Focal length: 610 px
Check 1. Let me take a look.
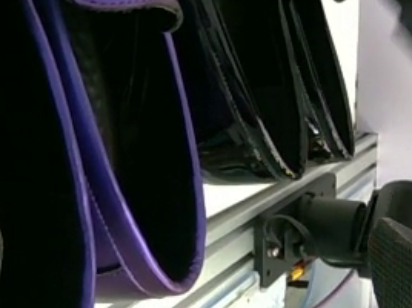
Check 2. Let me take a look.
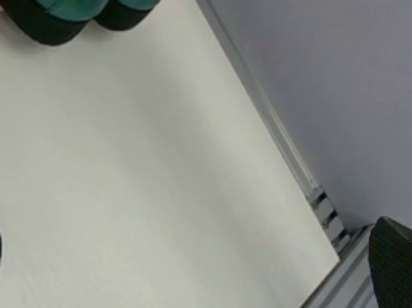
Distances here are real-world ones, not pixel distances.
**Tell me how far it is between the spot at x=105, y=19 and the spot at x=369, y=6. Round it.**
0.35 meters

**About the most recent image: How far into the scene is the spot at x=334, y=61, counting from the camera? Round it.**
0.81 meters

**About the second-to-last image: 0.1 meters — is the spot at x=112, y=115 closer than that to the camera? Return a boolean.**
false

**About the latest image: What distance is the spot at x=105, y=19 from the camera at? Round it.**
0.59 meters

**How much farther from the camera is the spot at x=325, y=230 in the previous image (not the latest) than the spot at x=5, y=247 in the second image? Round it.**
0.11 meters

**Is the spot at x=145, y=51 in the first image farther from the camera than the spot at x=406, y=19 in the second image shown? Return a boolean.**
false

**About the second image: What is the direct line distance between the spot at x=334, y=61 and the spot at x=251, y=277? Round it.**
0.32 meters

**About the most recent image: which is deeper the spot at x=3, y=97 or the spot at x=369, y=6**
the spot at x=369, y=6

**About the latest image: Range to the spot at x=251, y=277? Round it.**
0.66 meters

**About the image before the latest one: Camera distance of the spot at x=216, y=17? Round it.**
0.30 meters

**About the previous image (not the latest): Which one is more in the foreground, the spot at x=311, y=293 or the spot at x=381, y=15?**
the spot at x=311, y=293

